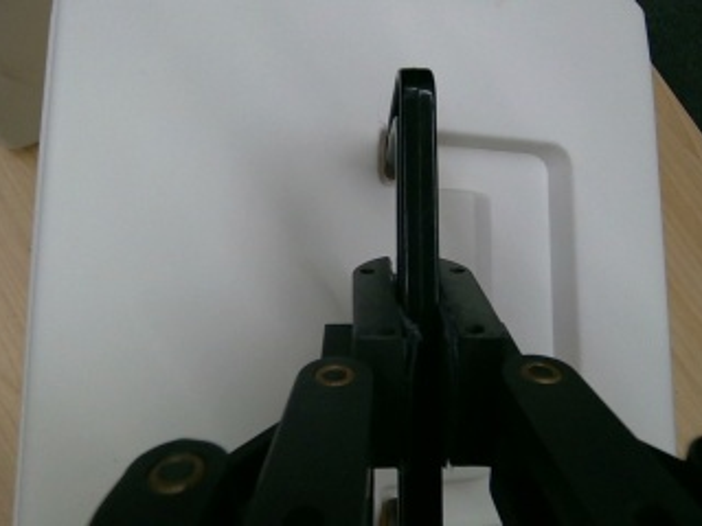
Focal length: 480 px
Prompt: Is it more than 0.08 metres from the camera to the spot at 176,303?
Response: yes

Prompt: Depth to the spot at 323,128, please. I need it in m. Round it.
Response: about 0.16 metres

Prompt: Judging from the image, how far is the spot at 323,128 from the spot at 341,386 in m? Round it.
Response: about 0.11 metres

